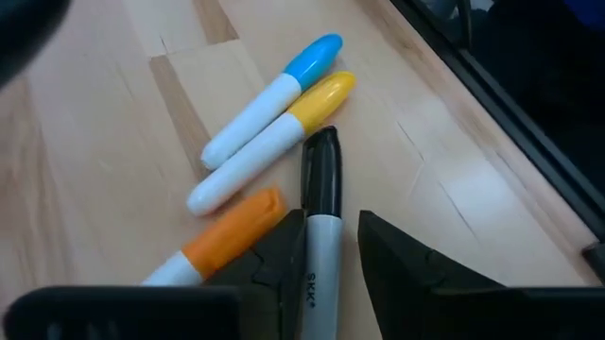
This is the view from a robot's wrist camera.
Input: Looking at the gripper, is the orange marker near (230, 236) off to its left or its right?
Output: It's left for the orange marker near (230, 236).
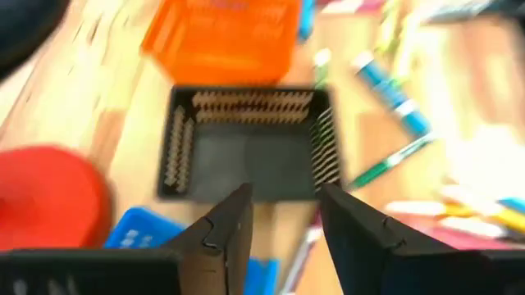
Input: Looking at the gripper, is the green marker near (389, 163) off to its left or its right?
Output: It's right for the green marker near (389, 163).
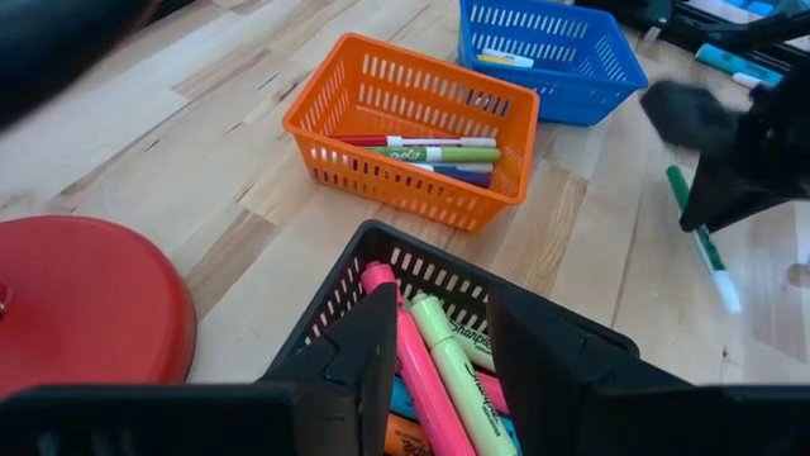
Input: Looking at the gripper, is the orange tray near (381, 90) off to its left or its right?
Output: It's left for the orange tray near (381, 90).
